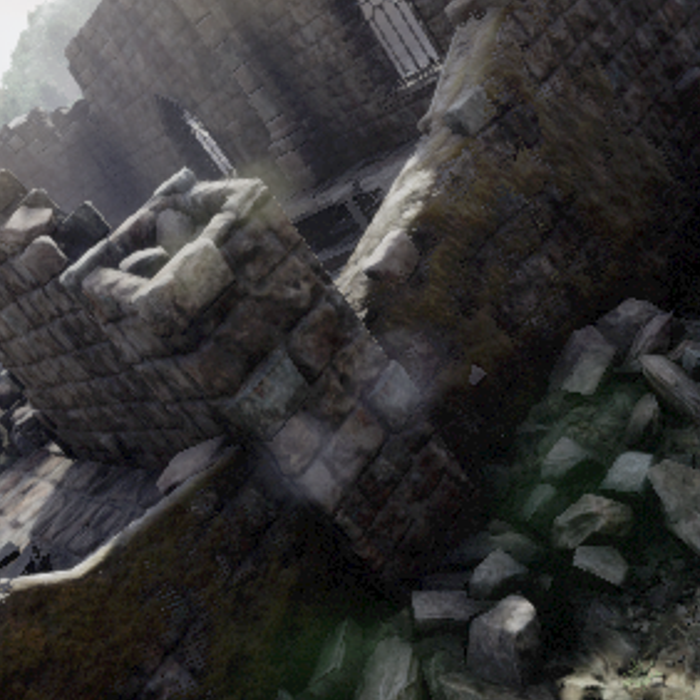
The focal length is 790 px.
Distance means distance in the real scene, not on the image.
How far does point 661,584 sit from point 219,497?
11.1ft

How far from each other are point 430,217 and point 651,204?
3.56m

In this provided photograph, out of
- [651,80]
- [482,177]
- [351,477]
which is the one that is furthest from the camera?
[651,80]

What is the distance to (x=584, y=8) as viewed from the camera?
960 centimetres

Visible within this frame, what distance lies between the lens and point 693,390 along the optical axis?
726 cm

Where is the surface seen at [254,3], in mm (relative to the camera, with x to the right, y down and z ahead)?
(-2153, -7687, 17017)

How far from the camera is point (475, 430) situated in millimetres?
7908

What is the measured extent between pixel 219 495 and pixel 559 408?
141 inches

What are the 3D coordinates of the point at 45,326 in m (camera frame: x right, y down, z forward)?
(-3.49, -0.29, 8.77)

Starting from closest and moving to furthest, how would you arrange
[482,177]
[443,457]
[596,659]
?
[596,659], [443,457], [482,177]

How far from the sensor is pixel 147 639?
573 cm

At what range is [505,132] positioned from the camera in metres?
8.60

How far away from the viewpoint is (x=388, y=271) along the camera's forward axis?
7.35m

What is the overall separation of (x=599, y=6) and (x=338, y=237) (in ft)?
18.4

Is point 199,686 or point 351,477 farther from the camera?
point 351,477

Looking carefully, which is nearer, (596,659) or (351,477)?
(596,659)

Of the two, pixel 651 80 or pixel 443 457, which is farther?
pixel 651 80

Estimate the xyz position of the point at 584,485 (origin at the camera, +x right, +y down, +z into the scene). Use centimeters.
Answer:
(200, 115, 721)

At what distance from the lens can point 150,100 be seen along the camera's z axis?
21.8 metres

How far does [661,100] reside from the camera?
34.0 ft

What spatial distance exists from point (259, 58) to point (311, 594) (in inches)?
562

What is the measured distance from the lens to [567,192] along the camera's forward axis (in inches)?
355

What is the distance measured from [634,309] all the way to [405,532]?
3.63 metres
